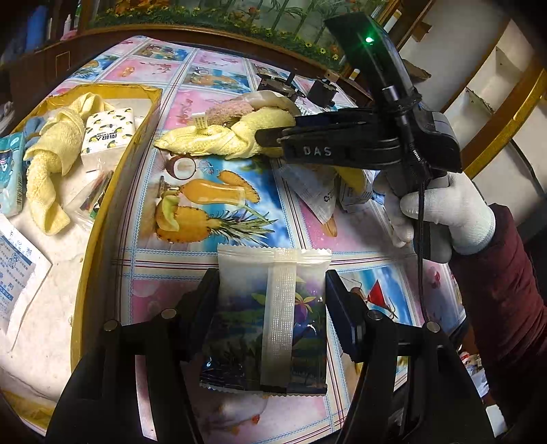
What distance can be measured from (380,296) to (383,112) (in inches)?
7.10

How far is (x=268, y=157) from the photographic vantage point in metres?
0.24

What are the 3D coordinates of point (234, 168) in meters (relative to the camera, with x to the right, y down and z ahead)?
(-0.038, -0.056, 0.208)

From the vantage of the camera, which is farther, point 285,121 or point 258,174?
point 258,174

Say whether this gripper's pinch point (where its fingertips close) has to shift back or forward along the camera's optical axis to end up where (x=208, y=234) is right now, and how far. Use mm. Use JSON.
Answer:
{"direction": "forward", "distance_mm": 28}

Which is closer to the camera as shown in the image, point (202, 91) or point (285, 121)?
point (285, 121)

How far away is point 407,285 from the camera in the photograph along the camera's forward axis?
8.78 inches

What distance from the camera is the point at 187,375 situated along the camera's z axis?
98 mm

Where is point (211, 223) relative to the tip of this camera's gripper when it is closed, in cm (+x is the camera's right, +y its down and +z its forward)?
(-4.7, -3.4, 3.4)

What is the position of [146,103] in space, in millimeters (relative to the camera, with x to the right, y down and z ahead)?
(-138, -133, 176)

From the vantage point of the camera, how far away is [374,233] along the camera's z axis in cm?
24.9

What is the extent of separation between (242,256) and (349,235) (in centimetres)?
15.1

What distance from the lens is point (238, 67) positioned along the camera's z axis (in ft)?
1.33

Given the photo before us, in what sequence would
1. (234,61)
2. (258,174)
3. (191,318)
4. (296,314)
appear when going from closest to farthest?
(191,318), (296,314), (258,174), (234,61)

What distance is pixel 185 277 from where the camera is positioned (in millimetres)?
133

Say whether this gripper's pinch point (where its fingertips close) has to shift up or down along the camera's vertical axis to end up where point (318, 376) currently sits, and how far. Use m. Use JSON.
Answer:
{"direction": "down", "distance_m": 0.037}

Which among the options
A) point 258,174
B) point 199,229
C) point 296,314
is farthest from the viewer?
point 258,174

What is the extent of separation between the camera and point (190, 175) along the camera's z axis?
182 mm

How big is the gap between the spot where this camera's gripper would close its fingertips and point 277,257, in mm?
23

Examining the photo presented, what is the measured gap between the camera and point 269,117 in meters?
0.19

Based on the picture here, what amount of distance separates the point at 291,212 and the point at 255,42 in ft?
4.07

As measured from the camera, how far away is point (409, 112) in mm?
89

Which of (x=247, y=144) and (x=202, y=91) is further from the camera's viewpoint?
(x=202, y=91)

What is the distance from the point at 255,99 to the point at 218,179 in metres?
0.09

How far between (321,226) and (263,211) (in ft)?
0.21

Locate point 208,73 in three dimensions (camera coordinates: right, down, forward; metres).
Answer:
(-0.124, -0.296, 0.327)

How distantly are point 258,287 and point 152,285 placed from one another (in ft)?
0.25
